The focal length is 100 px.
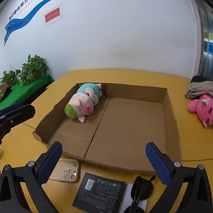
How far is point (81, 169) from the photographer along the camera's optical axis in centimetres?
24.6

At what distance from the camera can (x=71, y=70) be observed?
105.0 cm

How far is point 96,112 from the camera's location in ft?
1.406

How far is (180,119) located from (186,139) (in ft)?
0.355

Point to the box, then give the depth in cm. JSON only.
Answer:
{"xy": [169, 105], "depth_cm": 33.0}

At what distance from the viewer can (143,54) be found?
749 mm

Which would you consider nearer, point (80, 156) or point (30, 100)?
point (80, 156)

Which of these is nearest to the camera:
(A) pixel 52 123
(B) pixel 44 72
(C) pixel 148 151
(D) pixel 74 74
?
(C) pixel 148 151

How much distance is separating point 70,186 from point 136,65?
3.119 feet

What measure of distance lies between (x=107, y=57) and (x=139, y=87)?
0.592 m

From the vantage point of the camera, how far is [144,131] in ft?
1.076

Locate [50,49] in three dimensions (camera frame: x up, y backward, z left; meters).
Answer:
(0.686, -0.918, 0.656)

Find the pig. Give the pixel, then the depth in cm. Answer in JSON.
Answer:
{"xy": [83, 103], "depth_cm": 36.4}

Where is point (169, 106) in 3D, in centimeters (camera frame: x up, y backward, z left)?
(0.3, -32.1, -23.4)

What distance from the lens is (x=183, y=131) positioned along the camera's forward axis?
0.994 ft

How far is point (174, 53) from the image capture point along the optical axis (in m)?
0.636

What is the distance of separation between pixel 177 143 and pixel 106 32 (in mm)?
915

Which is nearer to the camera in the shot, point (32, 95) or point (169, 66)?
point (169, 66)

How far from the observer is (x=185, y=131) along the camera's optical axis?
30.1 centimetres
